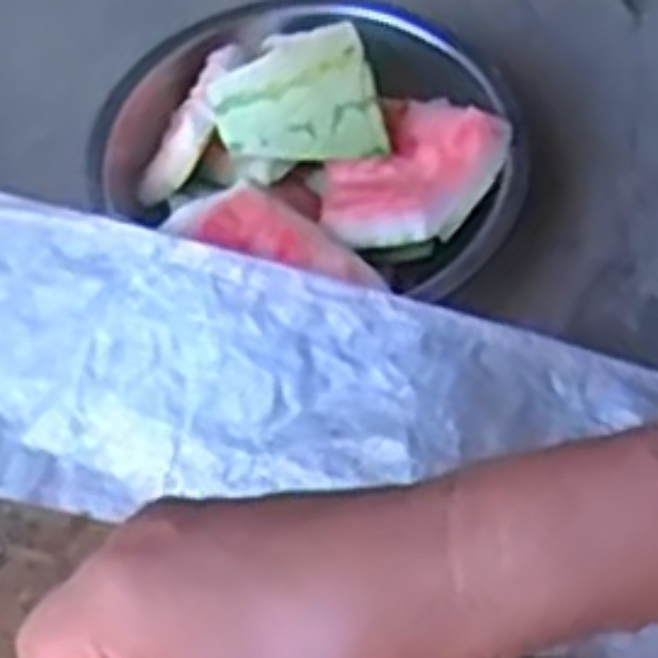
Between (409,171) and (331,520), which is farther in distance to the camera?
(409,171)

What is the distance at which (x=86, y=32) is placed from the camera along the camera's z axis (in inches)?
42.61

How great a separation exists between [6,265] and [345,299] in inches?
8.60

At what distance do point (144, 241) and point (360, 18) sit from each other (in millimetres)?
222

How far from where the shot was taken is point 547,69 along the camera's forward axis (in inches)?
40.82

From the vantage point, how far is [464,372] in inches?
32.14

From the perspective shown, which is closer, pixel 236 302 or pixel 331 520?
pixel 331 520

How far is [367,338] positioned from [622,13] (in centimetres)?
38.3

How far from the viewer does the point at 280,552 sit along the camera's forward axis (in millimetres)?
336

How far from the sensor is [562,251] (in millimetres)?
965

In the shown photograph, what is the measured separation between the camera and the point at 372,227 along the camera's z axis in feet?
2.906

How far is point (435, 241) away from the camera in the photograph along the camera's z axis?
3.005 feet

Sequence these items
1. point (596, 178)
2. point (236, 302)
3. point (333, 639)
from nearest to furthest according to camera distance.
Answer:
point (333, 639) → point (236, 302) → point (596, 178)

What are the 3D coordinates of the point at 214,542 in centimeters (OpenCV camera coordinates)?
(-2.6, 4.8, 34.5)

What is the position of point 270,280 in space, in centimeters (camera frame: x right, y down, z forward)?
(-3.3, -2.7, 83.9)

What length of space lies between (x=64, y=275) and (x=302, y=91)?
0.179 meters

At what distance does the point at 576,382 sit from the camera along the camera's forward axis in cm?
81.3

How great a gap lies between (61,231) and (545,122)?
342 mm

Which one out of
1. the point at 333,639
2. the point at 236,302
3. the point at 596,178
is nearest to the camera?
the point at 333,639

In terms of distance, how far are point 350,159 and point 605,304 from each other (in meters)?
0.181

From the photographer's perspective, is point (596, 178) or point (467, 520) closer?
point (467, 520)

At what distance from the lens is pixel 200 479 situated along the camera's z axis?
0.839 m

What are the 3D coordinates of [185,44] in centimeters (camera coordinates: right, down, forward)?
(-9.4, -18.7, 97.7)
